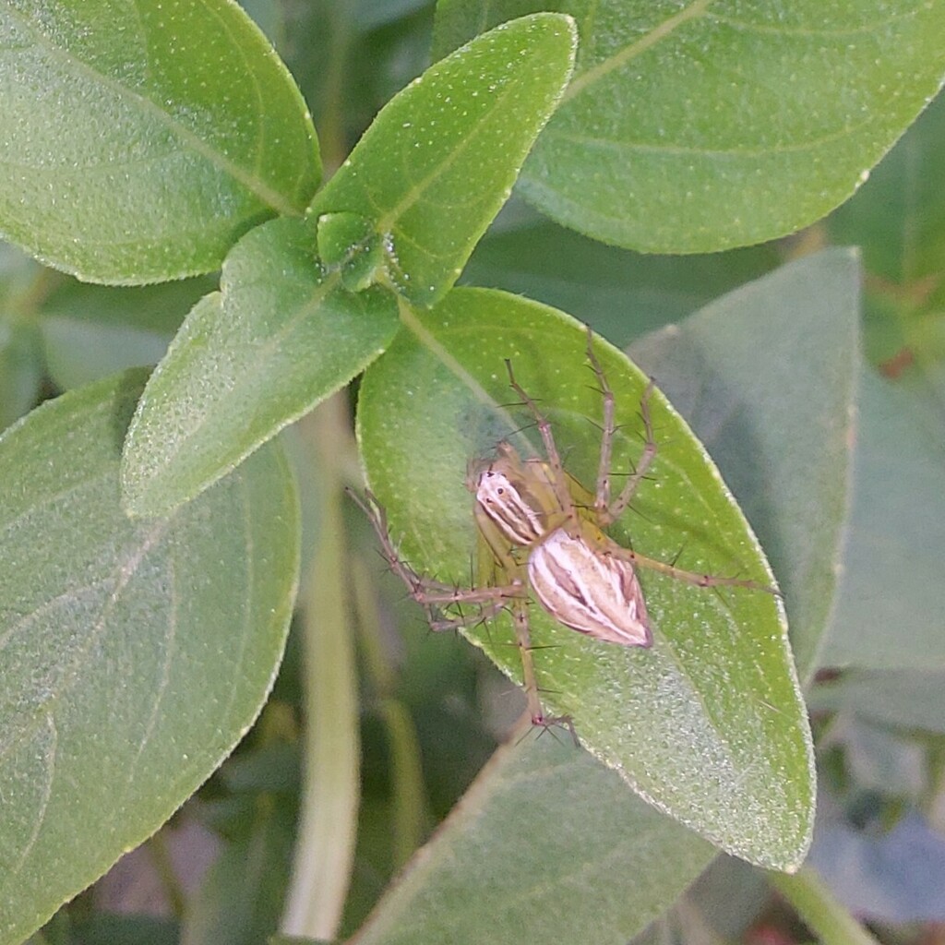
From where the picture was taken, the green leaf @ (703, 648) is about 49 millimeters away.
The green stem @ (328, 701) and the green leaf @ (703, 648) are 18 millimeters apart.
Point (732, 383) and point (408, 297) are 11 millimeters apart.
Point (747, 221) and point (122, 594) are 23 millimeters apart.
The distance between the lens and the green stem @ (328, 701) is 62 millimeters.
Point (408, 297) lies at roughly 50 millimeters from the camera.
